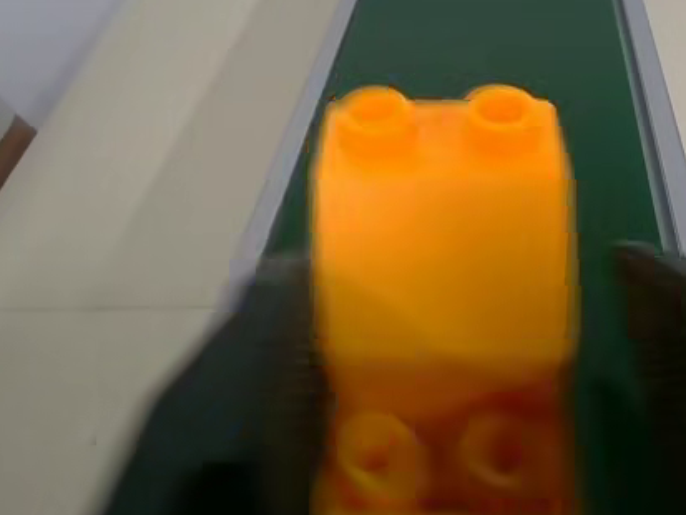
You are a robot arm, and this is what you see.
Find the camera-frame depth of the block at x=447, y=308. ~0.089 m
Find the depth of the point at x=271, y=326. ~0.082 m
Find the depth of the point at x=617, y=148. ~0.134 m
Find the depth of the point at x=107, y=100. ~0.314 m
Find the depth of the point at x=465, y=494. ~0.088 m
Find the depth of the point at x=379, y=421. ~0.094 m
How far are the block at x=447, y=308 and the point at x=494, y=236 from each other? ~0.012 m
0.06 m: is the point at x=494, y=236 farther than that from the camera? yes
